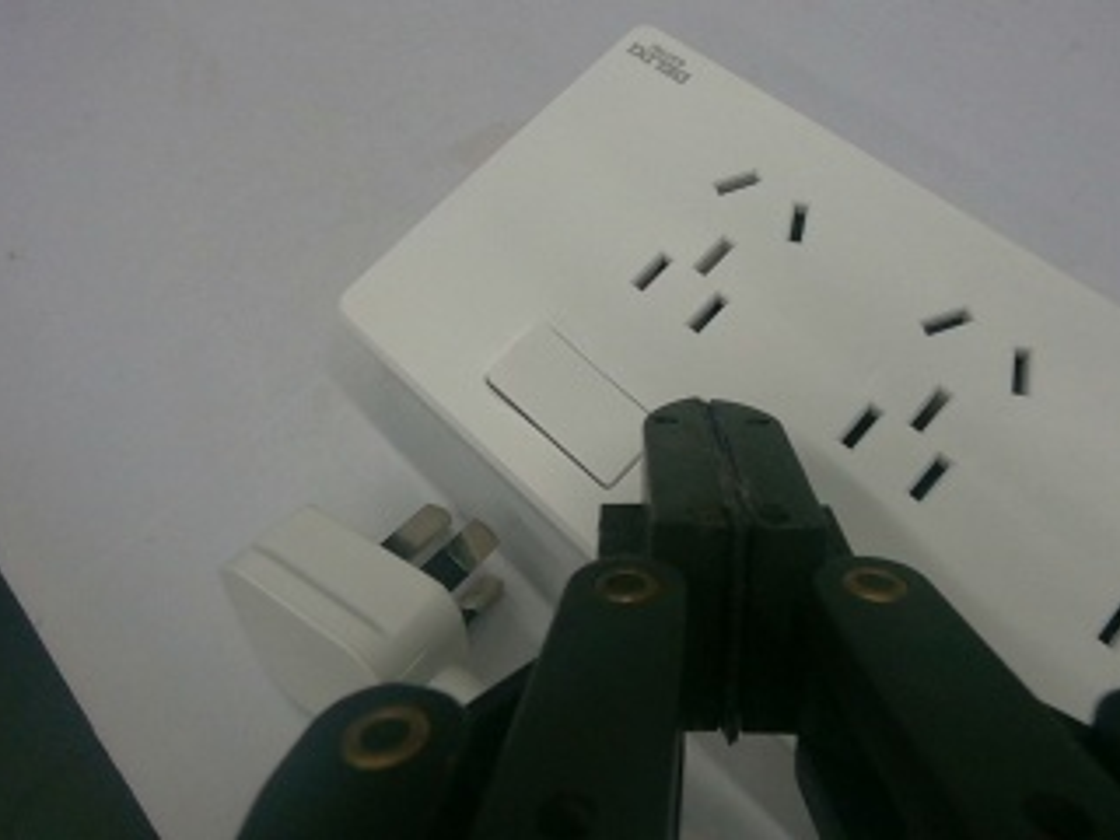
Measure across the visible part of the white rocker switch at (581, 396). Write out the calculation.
Actual size ≈ 1.4 cm
Opposite edges: (547, 436), (603, 373)
Size in the image = √((603 - 547)² + (436 - 373)²) = 84 px
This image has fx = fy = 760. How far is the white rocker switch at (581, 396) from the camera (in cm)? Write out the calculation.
Distance from the camera = focal length · actual size / size in the image = 760 · 1.4 / 84 = 12.7 cm
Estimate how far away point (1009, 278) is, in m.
0.124
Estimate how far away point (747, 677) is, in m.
0.078
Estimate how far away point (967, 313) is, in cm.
12.3
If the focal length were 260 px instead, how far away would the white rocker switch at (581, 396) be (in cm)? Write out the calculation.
Distance from the camera = focal length · actual size / size in the image = 260 · 1.4 / 84 = 4.3 cm
